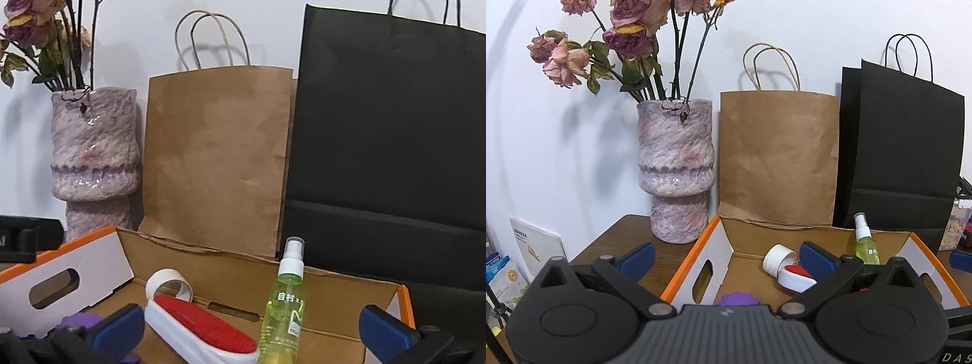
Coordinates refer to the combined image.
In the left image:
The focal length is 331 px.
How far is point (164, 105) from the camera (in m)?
0.404
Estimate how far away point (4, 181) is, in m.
0.613
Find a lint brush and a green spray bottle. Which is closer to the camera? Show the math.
Lint brush: at (204, 332), depth ≈ 22.9 cm
Green spray bottle: at (285, 313), depth ≈ 25.8 cm
Compare the depths: 22.9 < 25.8
Answer: lint brush
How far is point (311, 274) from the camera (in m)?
0.305
